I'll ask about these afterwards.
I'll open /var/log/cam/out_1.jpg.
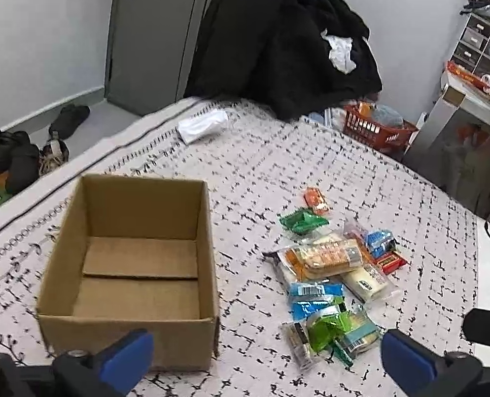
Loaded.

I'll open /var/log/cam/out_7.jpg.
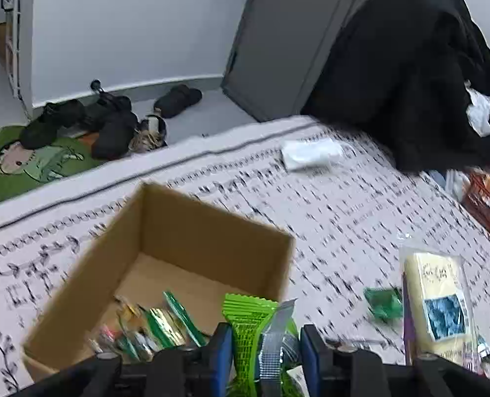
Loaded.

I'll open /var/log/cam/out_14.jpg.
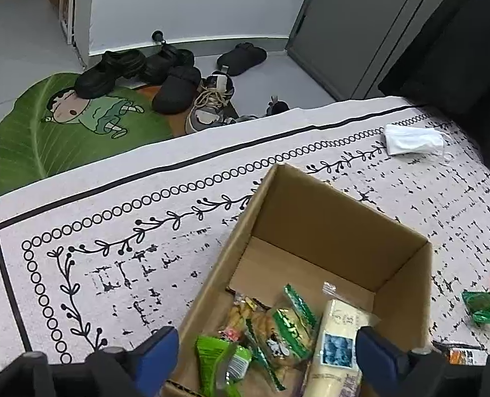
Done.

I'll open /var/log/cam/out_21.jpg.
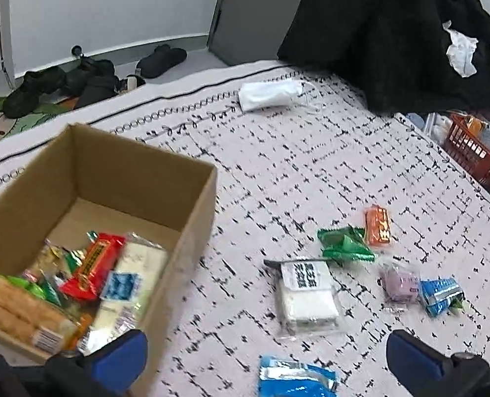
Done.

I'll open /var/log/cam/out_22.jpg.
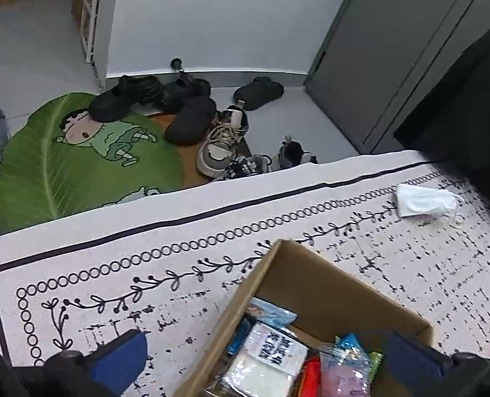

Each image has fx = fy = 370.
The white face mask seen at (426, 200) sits 48 cm from the camera.
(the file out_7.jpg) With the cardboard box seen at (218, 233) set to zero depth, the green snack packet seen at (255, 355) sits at -22 cm.
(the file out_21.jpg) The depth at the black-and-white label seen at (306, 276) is 33 cm.
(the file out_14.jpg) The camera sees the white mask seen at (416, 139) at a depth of 50 cm.
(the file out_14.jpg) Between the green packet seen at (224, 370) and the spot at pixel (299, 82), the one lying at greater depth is the spot at pixel (299, 82).
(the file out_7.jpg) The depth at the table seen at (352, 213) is 53 cm.
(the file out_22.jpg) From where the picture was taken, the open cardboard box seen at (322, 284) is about 29 cm away.
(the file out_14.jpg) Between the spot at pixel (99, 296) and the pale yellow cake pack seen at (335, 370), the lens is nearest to the pale yellow cake pack seen at (335, 370).
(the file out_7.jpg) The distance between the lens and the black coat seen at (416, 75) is 58 cm.
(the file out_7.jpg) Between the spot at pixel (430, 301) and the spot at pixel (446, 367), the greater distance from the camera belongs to the spot at pixel (430, 301).
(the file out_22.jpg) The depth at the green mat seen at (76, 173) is 97 cm.
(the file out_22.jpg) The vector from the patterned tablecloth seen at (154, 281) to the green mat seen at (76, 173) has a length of 76 cm.
